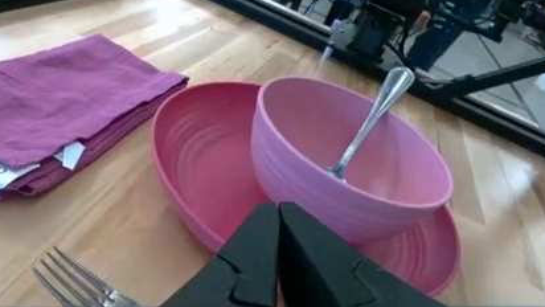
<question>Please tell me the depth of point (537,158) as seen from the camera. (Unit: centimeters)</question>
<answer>I'd estimate 69.6 cm.</answer>
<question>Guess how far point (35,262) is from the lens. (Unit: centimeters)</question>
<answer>Roughly 22.6 cm from the viewpoint.</answer>
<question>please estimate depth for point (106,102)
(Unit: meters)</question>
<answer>0.355 m or so.</answer>
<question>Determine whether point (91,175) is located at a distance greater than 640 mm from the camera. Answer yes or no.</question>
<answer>no</answer>
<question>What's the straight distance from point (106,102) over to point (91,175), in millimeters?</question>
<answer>About 86 mm, straight-line.</answer>
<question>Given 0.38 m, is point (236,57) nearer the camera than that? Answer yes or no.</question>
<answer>no</answer>
